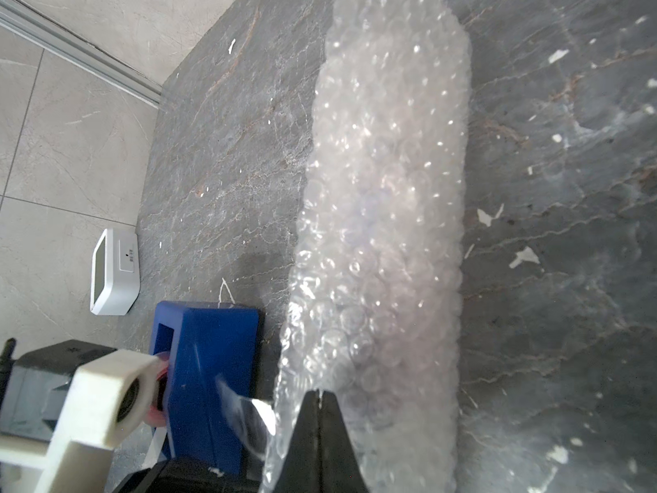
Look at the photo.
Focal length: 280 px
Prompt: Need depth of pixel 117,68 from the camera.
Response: 55.2 centimetres

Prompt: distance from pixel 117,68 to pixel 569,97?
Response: 73.8 centimetres

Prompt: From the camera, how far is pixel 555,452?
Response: 10.8 centimetres

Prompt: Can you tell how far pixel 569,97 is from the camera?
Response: 12.5 centimetres

